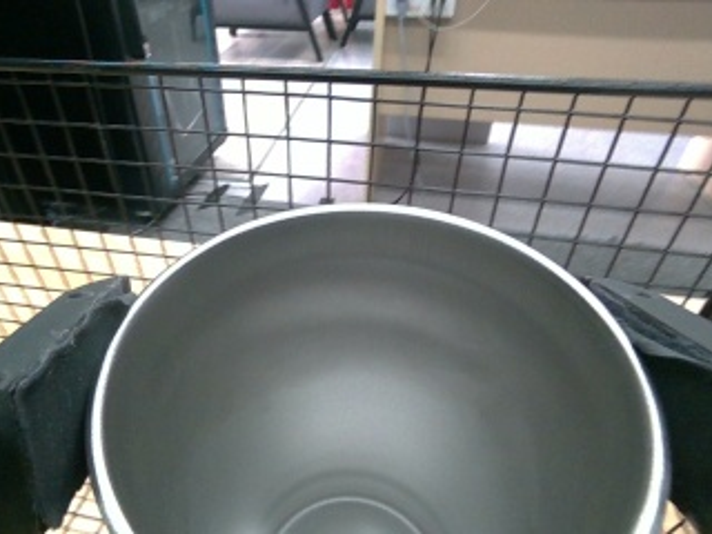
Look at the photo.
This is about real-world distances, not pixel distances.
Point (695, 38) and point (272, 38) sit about 271 cm from each other.
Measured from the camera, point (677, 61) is 128 cm away.
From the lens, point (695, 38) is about 125 cm away.
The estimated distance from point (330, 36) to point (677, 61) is 255 cm.
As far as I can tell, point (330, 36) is 337 cm from the camera.
